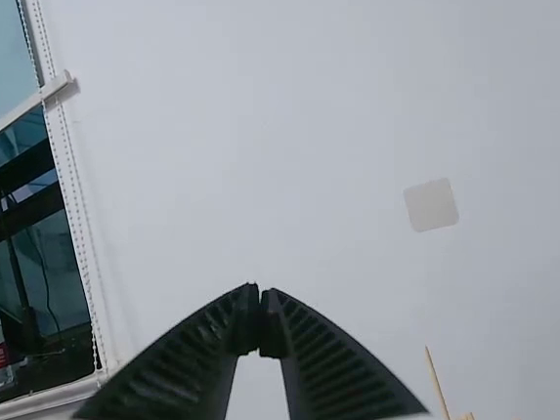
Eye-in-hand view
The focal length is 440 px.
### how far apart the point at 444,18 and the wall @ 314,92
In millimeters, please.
Looks like 183 millimeters.

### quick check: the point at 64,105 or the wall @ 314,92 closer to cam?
The wall @ 314,92 is nearer the lens.

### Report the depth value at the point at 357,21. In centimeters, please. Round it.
It's 58 centimeters away.

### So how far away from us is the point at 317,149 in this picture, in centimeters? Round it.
Depth: 60 centimeters.

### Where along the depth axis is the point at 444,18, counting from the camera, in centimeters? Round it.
About 53 centimeters from the camera.

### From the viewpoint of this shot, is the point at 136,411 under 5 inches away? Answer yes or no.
yes

